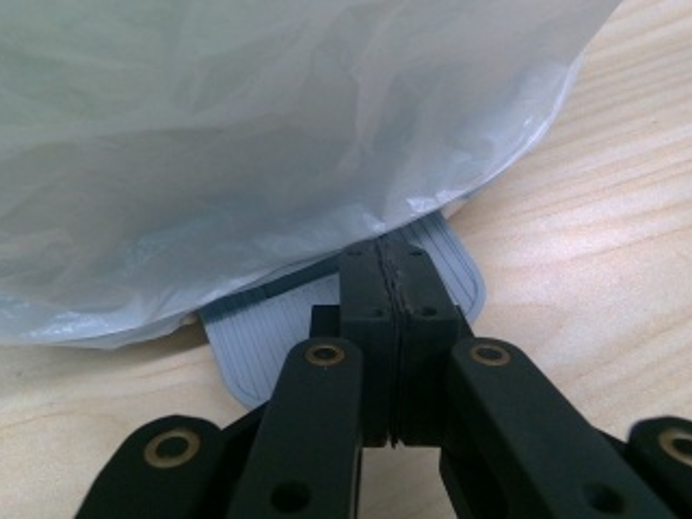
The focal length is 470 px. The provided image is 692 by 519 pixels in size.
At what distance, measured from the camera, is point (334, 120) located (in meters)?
0.079

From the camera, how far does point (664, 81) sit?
179 millimetres

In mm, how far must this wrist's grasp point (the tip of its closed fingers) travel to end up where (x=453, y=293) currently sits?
18

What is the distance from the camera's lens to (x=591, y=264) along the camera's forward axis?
0.134 metres

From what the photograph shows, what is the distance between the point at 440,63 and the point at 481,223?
74mm

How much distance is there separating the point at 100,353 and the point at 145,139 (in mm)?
89

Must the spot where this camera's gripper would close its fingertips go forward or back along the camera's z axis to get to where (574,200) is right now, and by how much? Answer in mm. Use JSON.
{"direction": "forward", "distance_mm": 35}

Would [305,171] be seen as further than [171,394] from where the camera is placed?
No

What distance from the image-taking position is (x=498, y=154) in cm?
10.2

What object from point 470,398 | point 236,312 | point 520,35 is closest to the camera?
point 470,398

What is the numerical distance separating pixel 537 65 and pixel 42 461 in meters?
0.146

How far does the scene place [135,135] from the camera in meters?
0.064

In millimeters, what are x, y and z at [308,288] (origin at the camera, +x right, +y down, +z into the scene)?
(-9, 7, 106)

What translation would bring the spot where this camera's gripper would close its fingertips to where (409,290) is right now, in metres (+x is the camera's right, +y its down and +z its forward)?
(0.003, -0.002, -0.031)

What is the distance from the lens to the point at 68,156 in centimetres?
6.3

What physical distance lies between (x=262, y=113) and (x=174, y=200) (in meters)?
0.025

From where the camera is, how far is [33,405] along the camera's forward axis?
0.124 meters

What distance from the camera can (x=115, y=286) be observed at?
0.310 feet

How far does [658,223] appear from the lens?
140 mm

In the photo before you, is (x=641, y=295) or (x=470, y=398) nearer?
(x=470, y=398)

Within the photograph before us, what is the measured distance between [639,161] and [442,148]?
0.318 ft

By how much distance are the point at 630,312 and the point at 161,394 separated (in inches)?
4.95

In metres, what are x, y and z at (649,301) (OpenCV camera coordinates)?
(0.081, 0.011, 0.125)

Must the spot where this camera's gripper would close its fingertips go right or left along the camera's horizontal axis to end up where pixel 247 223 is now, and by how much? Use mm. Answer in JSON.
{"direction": "left", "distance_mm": 29}

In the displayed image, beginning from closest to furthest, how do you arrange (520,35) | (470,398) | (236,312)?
(470,398) < (520,35) < (236,312)

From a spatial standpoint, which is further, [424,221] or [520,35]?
[424,221]

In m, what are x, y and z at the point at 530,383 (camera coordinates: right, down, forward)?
(0.024, 0.016, 0.062)
